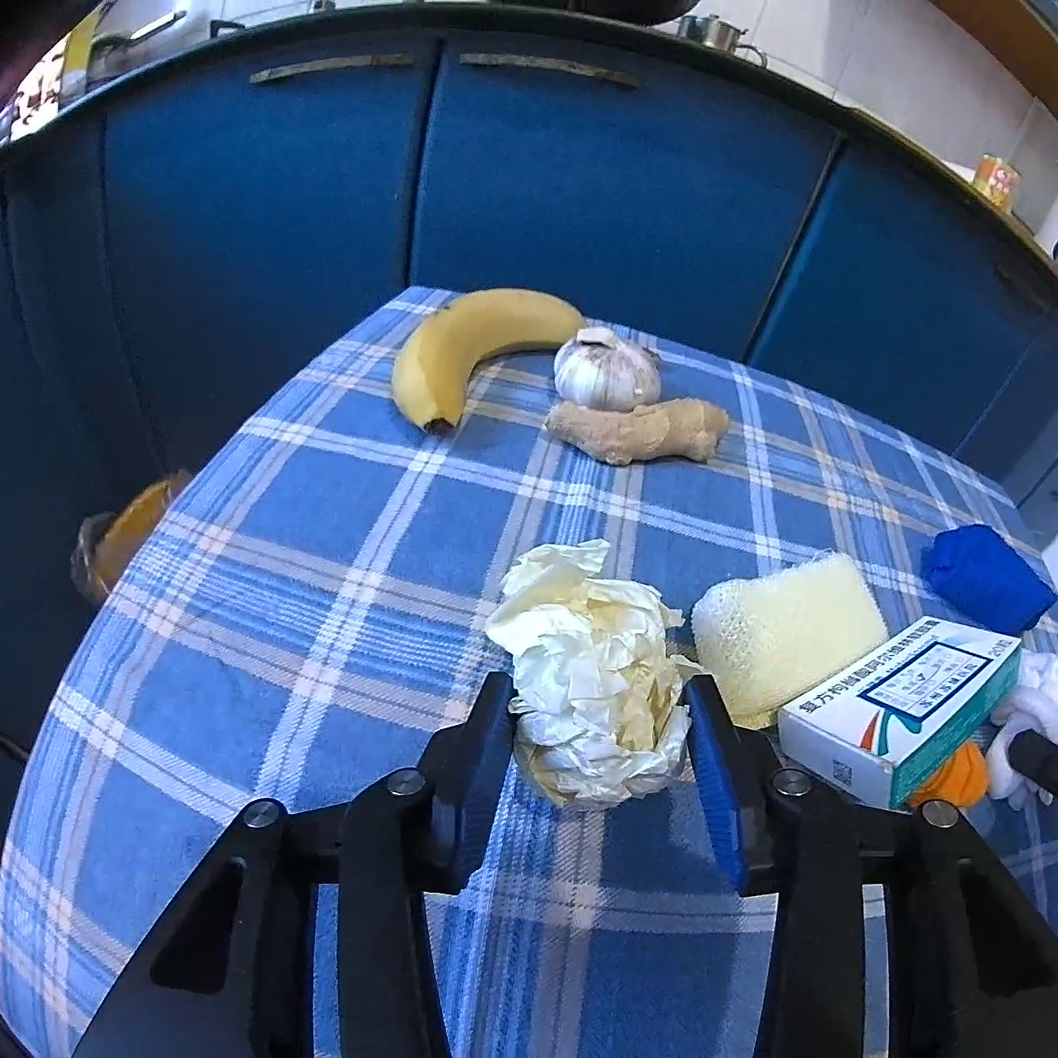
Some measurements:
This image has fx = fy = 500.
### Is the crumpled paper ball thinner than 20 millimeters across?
nope

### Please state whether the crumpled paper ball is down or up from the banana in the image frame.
down

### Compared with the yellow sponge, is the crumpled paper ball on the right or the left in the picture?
left

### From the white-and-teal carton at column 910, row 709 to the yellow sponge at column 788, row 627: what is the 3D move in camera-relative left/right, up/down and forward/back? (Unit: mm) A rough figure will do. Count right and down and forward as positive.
(-30, -22, +35)

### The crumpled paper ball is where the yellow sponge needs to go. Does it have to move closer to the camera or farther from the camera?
closer

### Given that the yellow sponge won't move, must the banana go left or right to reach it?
right

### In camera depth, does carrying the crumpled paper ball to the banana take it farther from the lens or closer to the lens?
farther

